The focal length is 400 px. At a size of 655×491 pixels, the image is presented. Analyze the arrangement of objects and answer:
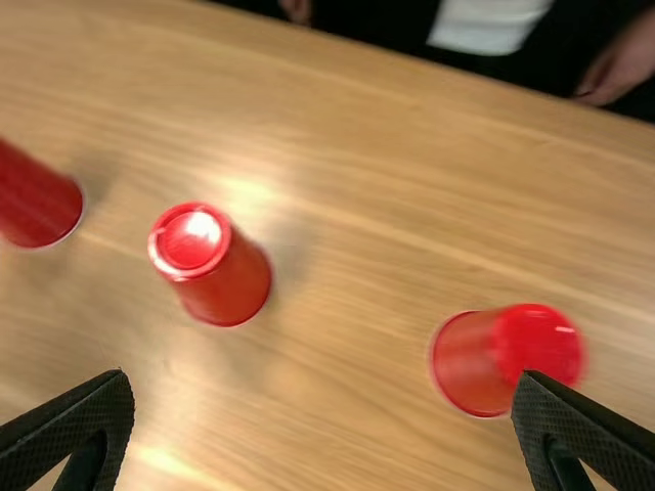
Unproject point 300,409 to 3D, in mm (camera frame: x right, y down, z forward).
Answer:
(-19, 147, 358)

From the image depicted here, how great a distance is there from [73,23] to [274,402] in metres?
0.557

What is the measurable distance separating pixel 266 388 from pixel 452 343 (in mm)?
171

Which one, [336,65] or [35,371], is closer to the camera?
[35,371]

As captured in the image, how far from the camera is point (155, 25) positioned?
0.524 metres

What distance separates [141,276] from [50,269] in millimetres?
98

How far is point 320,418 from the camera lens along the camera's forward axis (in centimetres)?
35.5

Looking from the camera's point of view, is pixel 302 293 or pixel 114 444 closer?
pixel 114 444

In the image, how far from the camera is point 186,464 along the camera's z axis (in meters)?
0.344

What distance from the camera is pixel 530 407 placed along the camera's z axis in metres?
0.087

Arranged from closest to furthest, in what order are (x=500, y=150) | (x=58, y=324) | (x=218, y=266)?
1. (x=218, y=266)
2. (x=58, y=324)
3. (x=500, y=150)

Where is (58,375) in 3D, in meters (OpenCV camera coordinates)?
(-0.248, 0.122, 0.372)

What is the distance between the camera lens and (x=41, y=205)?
0.386 meters

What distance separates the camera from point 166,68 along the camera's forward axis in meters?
0.499

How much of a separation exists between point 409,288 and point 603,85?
396mm

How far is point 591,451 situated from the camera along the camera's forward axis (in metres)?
0.067

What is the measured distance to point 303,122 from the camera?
1.526ft

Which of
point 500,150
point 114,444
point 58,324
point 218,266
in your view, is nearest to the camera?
point 114,444

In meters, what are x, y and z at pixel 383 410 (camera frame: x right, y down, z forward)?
(0.056, 0.147, 0.356)

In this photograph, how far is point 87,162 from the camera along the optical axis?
1.487ft

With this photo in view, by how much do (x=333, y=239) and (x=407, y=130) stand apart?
0.529 ft

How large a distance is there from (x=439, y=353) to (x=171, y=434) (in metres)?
0.250
